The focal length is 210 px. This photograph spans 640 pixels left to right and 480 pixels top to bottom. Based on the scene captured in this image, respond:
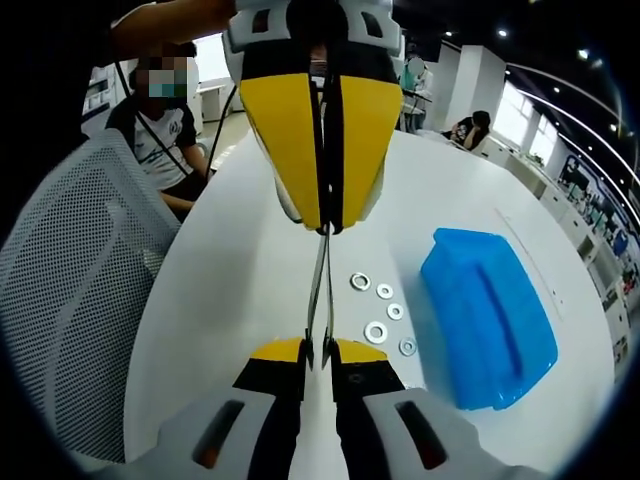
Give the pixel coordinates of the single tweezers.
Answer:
[315, 290]

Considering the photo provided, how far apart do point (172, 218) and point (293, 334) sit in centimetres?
19.7

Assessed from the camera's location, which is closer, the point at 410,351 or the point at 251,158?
the point at 410,351

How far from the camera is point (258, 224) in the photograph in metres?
0.231

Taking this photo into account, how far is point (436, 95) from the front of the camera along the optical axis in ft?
9.790

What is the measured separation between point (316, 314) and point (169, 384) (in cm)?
13.6

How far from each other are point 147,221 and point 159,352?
5.69 inches

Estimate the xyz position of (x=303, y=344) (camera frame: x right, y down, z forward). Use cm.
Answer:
(-0.9, 5.0, 9.7)

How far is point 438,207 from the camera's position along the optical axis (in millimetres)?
307

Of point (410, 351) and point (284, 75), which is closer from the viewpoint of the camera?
point (284, 75)

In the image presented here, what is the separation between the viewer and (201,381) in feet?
0.363

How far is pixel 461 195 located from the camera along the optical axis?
0.358 m

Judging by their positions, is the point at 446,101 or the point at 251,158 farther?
the point at 446,101

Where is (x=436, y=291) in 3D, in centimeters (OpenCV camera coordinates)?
(10.5, 4.4, 17.2)

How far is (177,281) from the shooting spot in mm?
165

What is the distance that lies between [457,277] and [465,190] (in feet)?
1.149

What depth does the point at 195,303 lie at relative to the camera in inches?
6.07

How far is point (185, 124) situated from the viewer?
0.624 m
